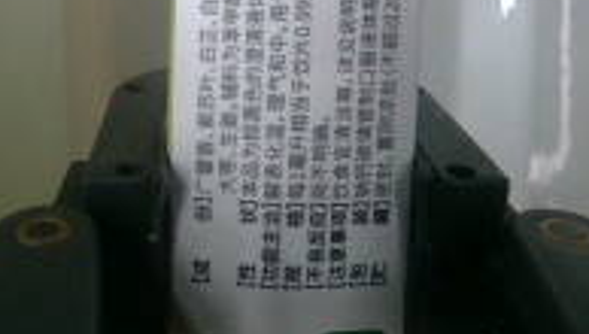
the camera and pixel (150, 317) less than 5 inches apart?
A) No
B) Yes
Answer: B
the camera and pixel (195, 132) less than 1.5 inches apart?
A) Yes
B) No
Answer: B
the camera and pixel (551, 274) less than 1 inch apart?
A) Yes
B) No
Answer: B
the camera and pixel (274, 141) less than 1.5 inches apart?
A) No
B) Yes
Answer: A
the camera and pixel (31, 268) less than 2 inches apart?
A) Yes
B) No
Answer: B
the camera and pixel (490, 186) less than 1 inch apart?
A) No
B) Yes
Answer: A
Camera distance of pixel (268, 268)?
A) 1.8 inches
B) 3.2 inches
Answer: B
